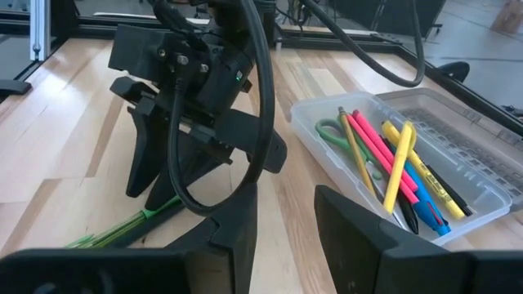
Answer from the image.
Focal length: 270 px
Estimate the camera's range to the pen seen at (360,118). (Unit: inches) 13.7
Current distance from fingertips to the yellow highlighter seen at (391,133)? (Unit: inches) 10.5
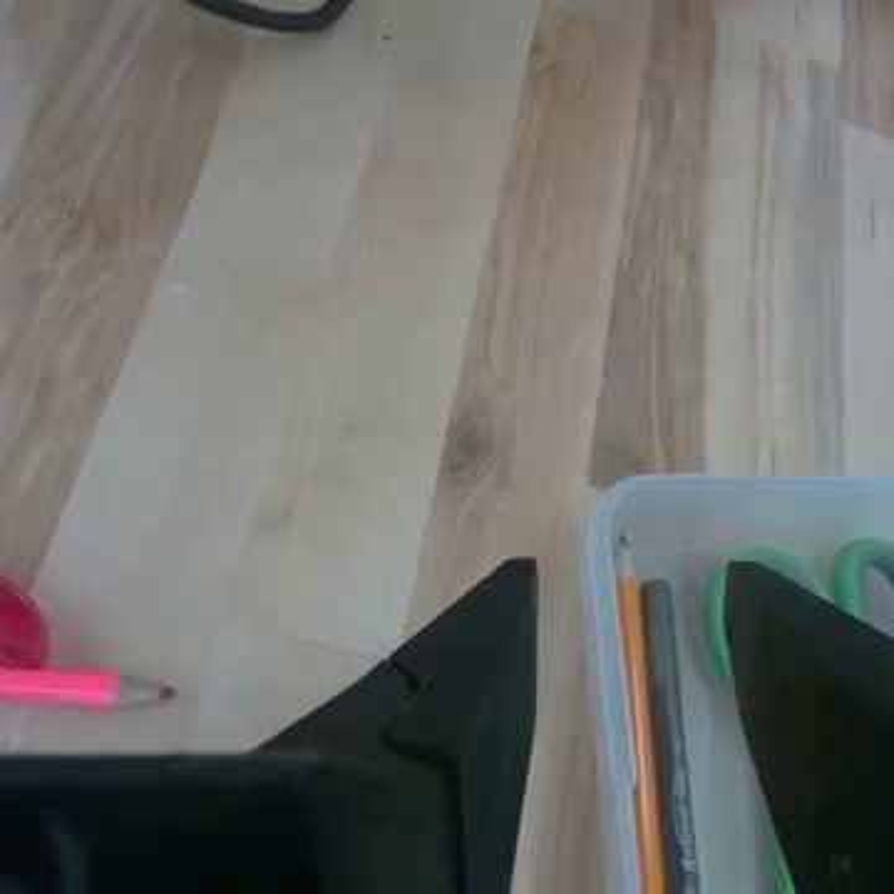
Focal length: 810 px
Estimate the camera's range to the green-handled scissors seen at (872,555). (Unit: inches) 9.5
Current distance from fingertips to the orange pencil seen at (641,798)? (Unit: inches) 4.7
